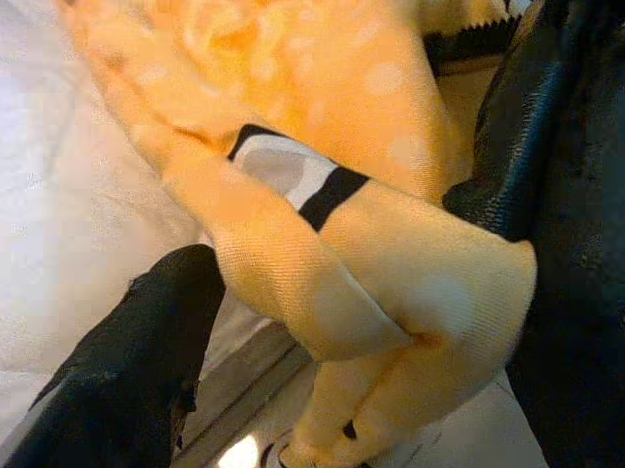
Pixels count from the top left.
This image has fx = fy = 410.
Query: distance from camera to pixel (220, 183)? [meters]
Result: approximately 0.072 m
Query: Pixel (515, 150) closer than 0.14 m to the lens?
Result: yes
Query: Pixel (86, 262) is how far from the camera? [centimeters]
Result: approximately 23.6 cm
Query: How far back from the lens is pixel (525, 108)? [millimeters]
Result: approximately 68 mm
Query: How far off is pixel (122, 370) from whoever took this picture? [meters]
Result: approximately 0.059 m
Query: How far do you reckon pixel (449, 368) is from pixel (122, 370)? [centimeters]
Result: approximately 4.9 cm
